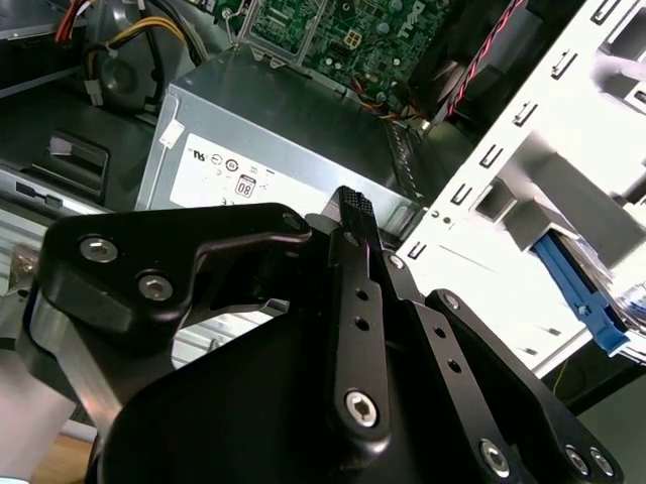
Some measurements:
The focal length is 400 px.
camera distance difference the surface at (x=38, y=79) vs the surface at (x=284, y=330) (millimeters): 192
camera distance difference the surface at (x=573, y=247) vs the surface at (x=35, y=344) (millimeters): 257
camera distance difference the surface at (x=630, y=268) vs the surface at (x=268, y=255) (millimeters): 137
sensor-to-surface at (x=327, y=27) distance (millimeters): 291
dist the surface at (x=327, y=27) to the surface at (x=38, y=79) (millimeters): 208
